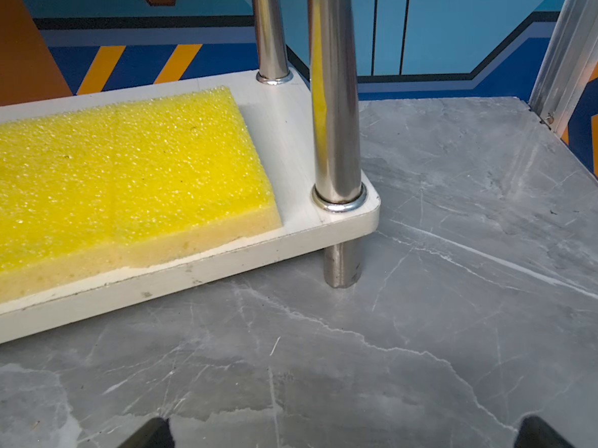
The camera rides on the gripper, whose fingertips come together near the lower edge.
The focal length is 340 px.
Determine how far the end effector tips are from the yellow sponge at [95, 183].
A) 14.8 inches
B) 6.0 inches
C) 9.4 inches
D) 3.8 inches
B)
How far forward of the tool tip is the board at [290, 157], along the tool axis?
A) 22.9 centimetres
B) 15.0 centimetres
B)
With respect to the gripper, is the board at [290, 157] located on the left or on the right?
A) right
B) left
B)
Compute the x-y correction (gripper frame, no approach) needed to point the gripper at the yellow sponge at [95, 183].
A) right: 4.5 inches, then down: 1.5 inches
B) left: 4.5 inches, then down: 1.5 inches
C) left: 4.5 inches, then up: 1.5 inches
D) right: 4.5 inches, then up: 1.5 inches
C)
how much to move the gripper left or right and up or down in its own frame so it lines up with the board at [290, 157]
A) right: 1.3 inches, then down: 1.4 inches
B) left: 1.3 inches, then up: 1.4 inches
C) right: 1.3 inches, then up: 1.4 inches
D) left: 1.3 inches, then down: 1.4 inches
B)
